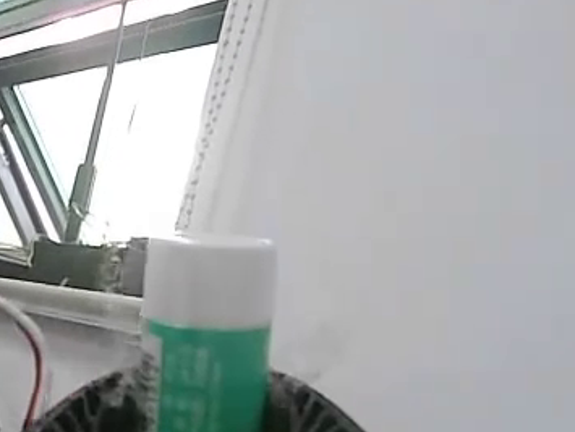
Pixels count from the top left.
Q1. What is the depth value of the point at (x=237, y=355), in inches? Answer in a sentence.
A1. The distance between the lens and the point at (x=237, y=355) is 4.6 in.

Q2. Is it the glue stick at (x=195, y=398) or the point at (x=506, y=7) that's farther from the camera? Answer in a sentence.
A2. In terms of distance to the camera, between the glue stick at (x=195, y=398) and the point at (x=506, y=7) the larger belongs to the point at (x=506, y=7).

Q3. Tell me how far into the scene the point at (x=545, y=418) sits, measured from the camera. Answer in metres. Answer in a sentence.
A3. In camera coordinates, the point at (x=545, y=418) has a depth of 0.405 m.

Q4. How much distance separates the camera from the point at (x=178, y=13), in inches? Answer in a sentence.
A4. The point at (x=178, y=13) sits 42.1 in from the camera.

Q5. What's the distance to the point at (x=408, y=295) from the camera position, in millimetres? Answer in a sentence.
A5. The distance from the camera to the point at (x=408, y=295) is 474 mm.

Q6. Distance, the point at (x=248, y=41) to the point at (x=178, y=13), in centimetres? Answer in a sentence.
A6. Measured point to point, the point at (x=248, y=41) and the point at (x=178, y=13) are 46.4 cm apart.

